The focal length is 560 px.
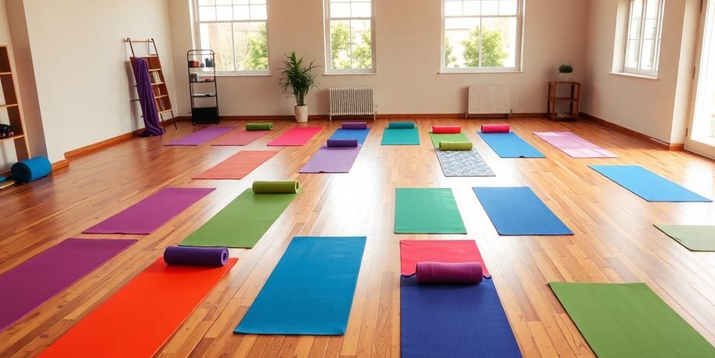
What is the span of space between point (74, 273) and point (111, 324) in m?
0.84

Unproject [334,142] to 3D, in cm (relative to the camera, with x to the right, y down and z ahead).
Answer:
(-30, -48, 725)

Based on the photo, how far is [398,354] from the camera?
244 centimetres

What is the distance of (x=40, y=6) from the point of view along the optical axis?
6362mm

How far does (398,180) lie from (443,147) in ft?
5.13

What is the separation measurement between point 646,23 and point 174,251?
706 cm

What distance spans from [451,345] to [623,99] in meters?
6.80

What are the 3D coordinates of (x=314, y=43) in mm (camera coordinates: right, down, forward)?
(-743, -2346, 9719)

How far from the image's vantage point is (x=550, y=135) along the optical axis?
7875mm

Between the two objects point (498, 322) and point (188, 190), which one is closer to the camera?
point (498, 322)

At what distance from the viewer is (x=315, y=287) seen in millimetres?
3105

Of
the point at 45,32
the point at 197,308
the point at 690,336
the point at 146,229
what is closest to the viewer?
the point at 690,336

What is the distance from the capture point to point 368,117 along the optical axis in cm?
1003

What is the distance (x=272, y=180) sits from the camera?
5.50 m

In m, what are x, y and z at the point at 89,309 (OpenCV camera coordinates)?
(-1.41, 0.68, 2.97)

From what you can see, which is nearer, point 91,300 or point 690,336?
point 690,336

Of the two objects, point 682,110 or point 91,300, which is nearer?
point 91,300

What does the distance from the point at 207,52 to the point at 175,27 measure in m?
0.67

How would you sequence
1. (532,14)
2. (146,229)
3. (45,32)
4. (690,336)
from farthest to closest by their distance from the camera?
(532,14), (45,32), (146,229), (690,336)

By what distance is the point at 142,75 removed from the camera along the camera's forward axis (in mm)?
8327

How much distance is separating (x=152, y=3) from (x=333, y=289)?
7693mm

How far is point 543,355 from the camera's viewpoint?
7.79ft

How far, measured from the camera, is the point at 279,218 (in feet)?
14.4
